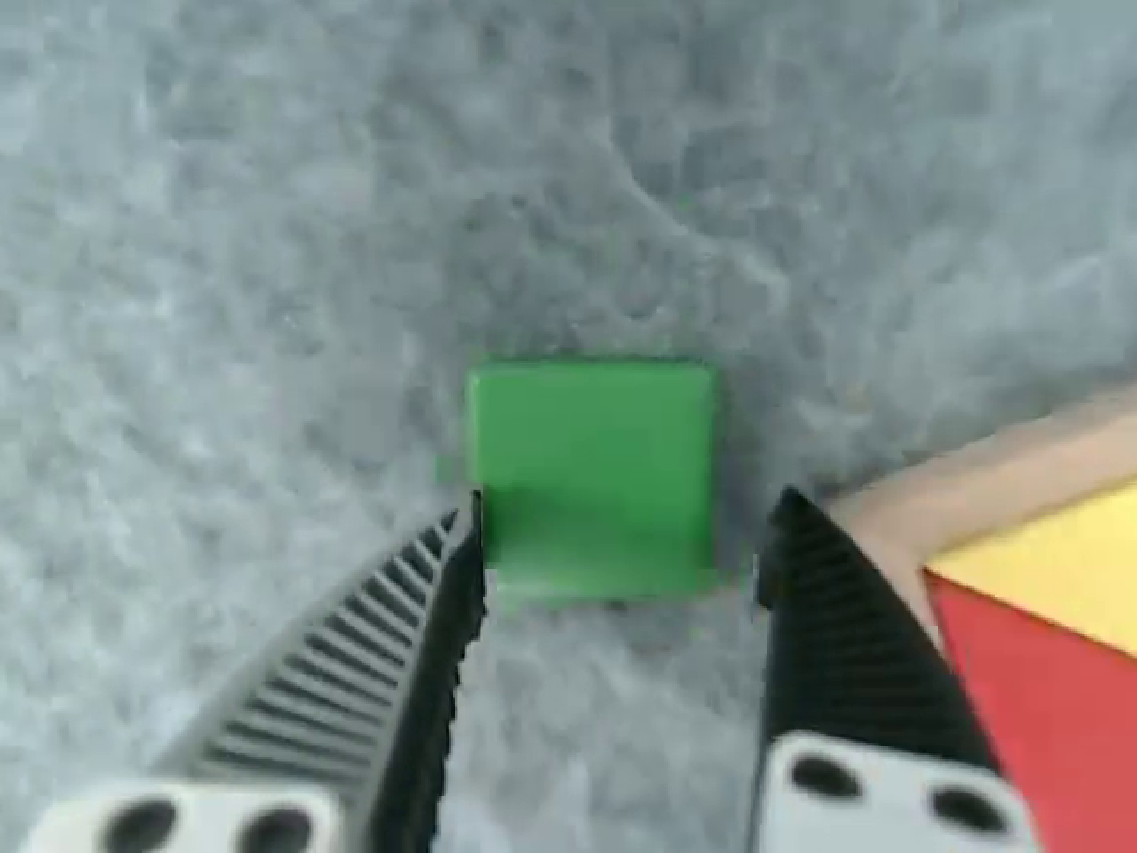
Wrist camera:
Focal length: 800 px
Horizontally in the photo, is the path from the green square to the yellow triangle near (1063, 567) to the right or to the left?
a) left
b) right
b) right
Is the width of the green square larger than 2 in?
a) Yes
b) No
b) No
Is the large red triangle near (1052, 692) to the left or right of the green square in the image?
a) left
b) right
b) right
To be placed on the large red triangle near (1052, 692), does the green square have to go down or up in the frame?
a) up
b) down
b) down
